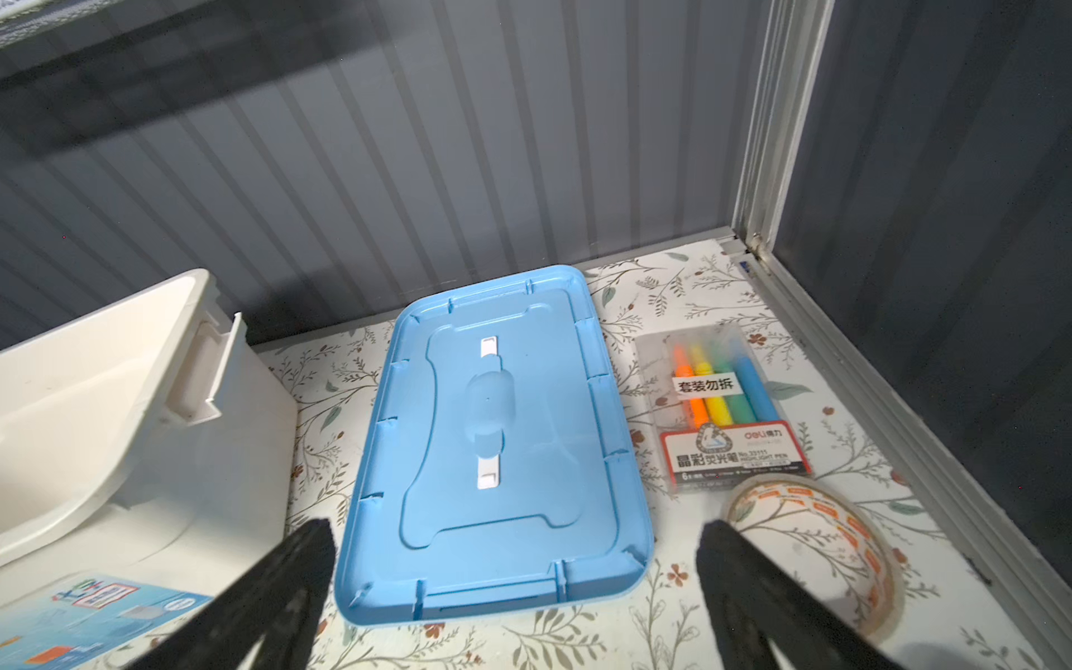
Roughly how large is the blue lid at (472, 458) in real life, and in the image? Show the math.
True size ~ 33.7 cm
Edge pixels: (440, 293), (503, 610)
Size in the image = sqrt((503 - 440)**2 + (610 - 293)**2) = 323 px
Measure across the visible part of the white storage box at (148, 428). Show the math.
True size ~ 23.6 cm
Edge pixels: (148, 289), (148, 583)
Size in the image = 583 - 289 = 294 px
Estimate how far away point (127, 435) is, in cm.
21.7
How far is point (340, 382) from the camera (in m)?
0.458
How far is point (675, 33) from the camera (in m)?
0.358
